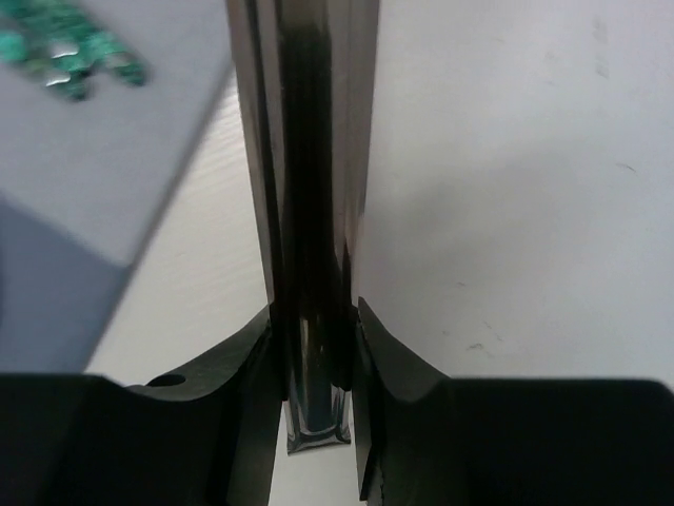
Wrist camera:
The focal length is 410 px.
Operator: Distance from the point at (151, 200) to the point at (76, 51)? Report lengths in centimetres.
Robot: About 7.2 cm.
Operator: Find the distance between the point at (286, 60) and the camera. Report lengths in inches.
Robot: About 2.9 in.
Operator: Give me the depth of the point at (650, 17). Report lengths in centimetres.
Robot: About 18.7 cm.
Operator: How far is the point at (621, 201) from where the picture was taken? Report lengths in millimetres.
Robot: About 207 mm.
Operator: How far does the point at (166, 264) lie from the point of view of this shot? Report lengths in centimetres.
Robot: About 21.1 cm.
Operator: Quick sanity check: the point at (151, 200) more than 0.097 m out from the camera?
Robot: Yes.
